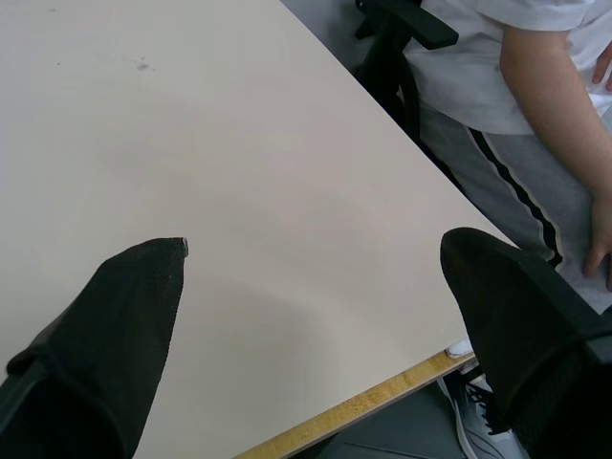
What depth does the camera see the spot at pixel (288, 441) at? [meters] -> I'd estimate 0.143 m.
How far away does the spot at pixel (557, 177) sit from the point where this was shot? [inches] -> Approximately 24.6 in.
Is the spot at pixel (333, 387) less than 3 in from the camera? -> No.
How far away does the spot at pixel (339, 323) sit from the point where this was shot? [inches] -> The spot at pixel (339, 323) sits about 6.8 in away.
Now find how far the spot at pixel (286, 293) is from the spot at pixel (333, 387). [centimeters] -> Looks like 4.5 cm.
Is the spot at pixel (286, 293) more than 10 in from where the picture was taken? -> No.
